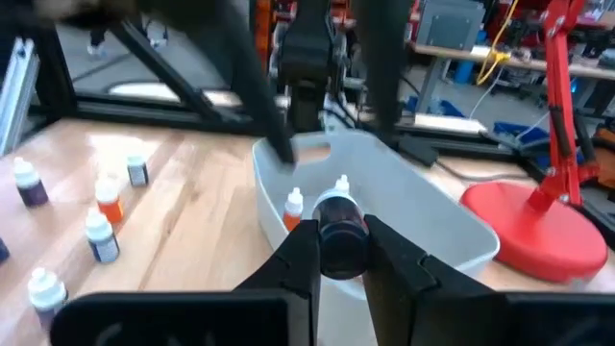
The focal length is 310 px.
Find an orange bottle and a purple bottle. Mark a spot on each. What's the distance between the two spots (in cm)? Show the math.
Orange bottle: pixel (108, 195), depth ≈ 28.7 cm
Purple bottle: pixel (31, 187), depth ≈ 29.2 cm
Gap in the image plane ≈ 7.8 cm
Depth gap = 29.2 − 28.7 = 0.5 cm
Straight-line distance = √(gap in the image plane² + depth gap²) = √(7.8² + 0.5²) = 7.8 cm
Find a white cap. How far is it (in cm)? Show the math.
Pixel: (45, 287)
Edge pixels: (47, 270), (47, 309)
Size in the image = 309 − 270 = 39 px
Real size ≈ 2.5 cm
Distance = focal length × real size ÷ size in the image = 310 × 2.5 ÷ 39 = 19.9 cm
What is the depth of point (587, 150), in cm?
31.6
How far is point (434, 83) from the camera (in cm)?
231.7
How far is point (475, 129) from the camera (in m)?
0.586
